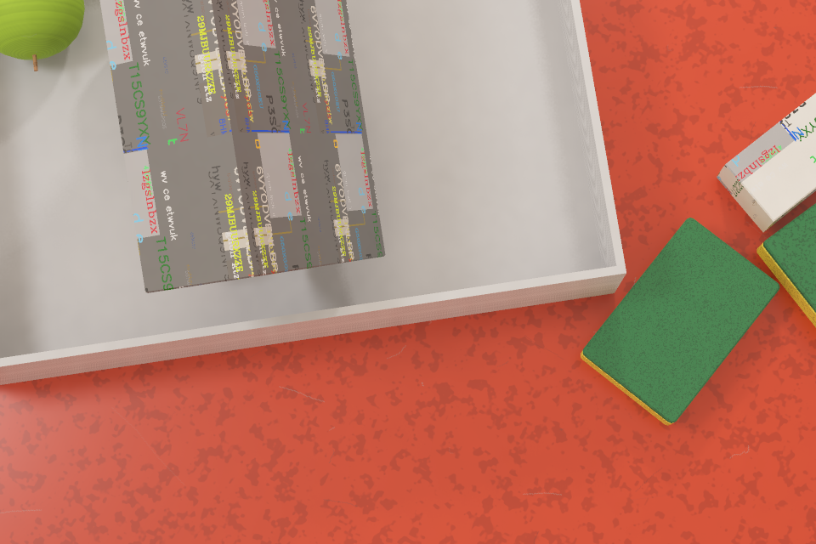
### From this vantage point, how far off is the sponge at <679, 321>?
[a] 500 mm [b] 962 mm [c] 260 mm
b

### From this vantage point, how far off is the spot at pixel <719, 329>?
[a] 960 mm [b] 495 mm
a

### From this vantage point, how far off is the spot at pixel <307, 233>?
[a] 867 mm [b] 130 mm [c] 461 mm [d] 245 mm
a

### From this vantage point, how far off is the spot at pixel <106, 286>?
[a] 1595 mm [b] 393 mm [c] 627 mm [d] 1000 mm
d

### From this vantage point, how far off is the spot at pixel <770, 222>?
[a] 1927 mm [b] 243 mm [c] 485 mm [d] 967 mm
d

